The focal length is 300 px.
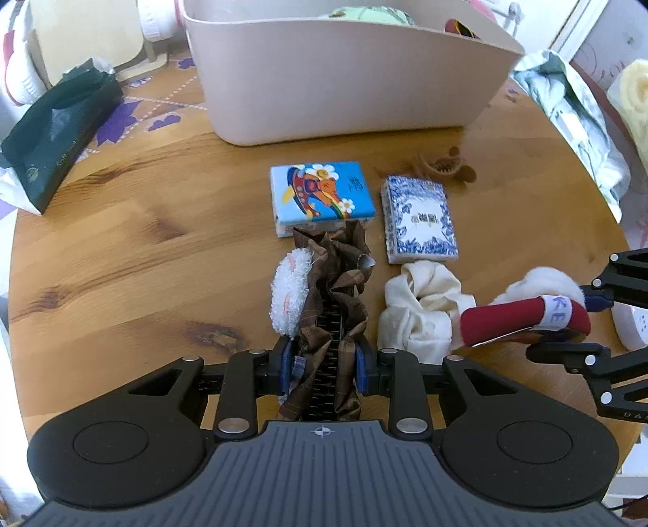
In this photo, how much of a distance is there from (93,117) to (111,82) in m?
0.043

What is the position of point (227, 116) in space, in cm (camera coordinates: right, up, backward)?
(-7.2, 11.3, -19.0)

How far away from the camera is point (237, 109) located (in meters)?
0.183

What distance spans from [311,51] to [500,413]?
19.3cm

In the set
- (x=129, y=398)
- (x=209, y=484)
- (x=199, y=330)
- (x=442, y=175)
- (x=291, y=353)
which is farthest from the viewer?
(x=442, y=175)

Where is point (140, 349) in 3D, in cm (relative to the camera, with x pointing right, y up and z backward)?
(-11.4, -4.7, -15.6)

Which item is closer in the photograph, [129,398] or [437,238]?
[129,398]

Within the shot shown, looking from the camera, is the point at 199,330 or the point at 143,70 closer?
the point at 199,330

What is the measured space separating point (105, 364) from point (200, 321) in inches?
2.87

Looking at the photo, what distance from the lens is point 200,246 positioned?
19.2cm

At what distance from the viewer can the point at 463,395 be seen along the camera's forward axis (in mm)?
71

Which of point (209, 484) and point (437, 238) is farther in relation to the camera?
point (437, 238)

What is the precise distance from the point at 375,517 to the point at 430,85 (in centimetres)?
26.3

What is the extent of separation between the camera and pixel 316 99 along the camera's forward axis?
0.611 feet

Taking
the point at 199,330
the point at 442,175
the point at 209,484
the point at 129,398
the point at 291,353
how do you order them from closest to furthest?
the point at 209,484 → the point at 129,398 → the point at 291,353 → the point at 199,330 → the point at 442,175

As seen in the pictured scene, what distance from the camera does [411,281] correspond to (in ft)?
0.608

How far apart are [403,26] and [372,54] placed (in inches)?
1.18

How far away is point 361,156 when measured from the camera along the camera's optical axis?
0.804 ft

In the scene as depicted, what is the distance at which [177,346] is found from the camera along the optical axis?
163 millimetres

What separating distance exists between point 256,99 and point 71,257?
0.177m

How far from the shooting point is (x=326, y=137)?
0.246 metres

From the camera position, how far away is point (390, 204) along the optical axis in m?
0.203

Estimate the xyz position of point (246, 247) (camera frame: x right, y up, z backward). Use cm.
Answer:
(-5.4, 1.8, -20.1)
